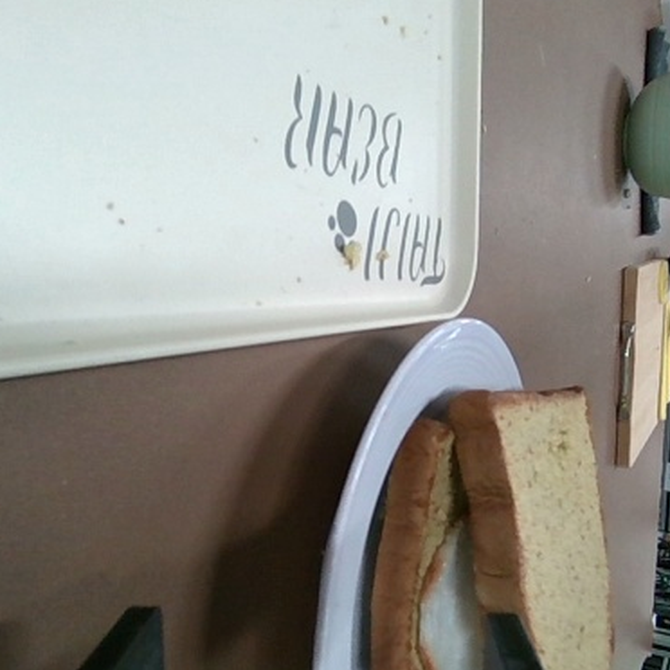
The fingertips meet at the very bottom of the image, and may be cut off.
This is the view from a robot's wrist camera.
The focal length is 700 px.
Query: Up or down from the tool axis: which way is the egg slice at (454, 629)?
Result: Down
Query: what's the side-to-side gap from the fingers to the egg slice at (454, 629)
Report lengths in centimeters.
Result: Right by 4.5 centimeters
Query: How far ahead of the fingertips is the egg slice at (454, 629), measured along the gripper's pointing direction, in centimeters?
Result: 11.4 centimeters
